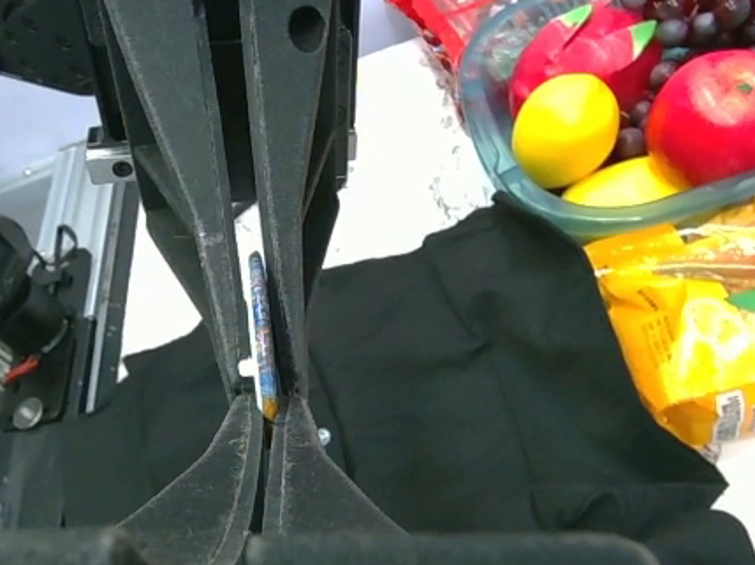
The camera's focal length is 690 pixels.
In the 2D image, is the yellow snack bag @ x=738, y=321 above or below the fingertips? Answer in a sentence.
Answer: In the 2D image, the yellow snack bag @ x=738, y=321 is above the fingertips.
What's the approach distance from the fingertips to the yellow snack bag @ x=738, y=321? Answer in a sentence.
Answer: Only counting the approach direction, the yellow snack bag is forward of the fingertip plane by 14.8 cm.
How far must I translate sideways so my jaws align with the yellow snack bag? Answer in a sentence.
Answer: Measured left/right from the fingertips, the yellow snack bag sits 23.5 cm to the right.
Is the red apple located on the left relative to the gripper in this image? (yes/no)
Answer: No.
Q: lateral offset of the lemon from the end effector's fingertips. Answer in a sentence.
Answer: To be in line with the lemon, the fingertips should slide 17.8 cm to the right.
